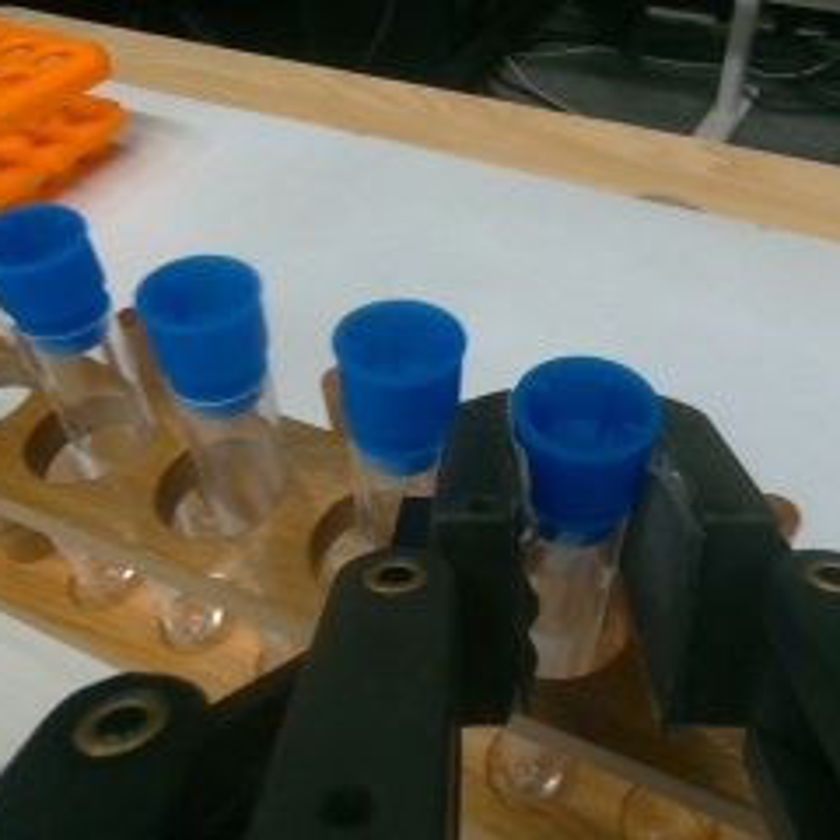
If sunlight bounced off a mirror at the corner test tube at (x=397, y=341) and landed on the blue screw cap at (x=586, y=407), which way in the frame would the reflected light travel, right or left?
Right.
If every pixel's x is replaced by image width minus x, does the blue screw cap at (x=586, y=407) then sit to the right or left of the corner test tube?
Left.
